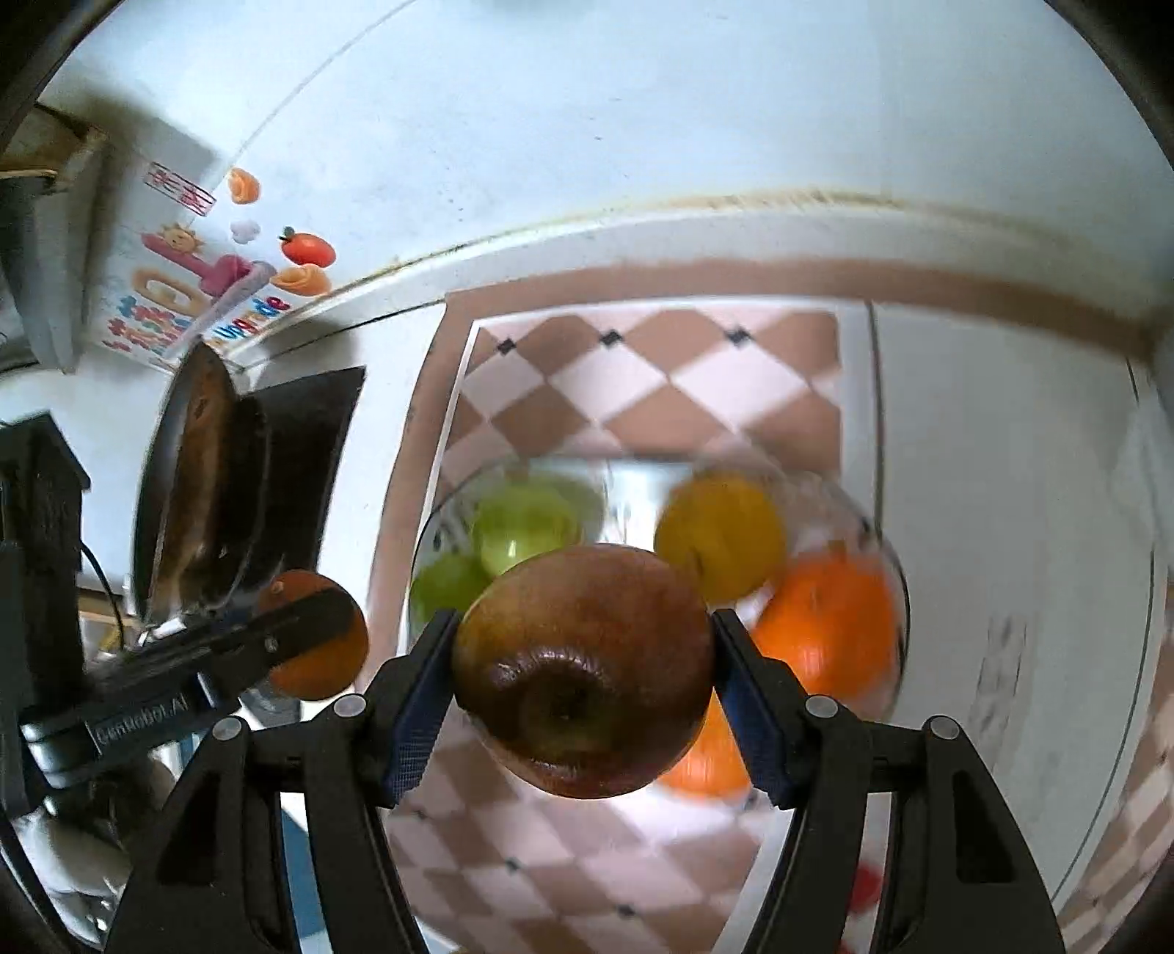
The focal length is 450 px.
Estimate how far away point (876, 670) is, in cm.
14.0
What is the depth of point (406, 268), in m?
0.33
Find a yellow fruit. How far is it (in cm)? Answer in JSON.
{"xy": [719, 528], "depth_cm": 16.7}
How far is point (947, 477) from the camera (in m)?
0.18
